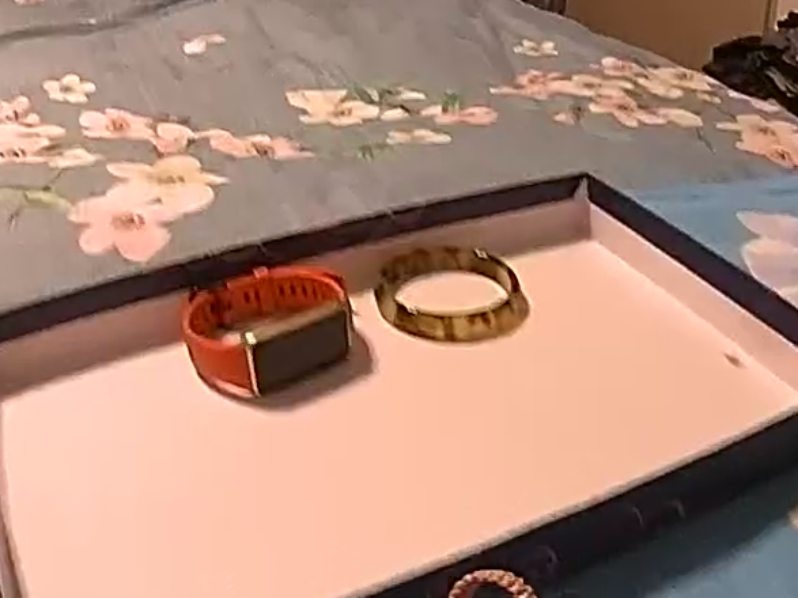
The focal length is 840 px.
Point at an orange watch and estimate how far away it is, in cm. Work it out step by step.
Position in the image: (261, 333)
Edge pixels: (190, 358), (347, 301)
Span in pixels = sqrt((347 - 190)^2 + (358 - 301)^2) = 167 px
Real span: about 6.2 cm
Distance = focal length * real span / span in pixels = 840 * 6.2 / 167 = 31.2 cm
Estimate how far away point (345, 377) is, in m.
0.315
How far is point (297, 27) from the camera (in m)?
1.108
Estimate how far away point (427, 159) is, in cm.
68.1
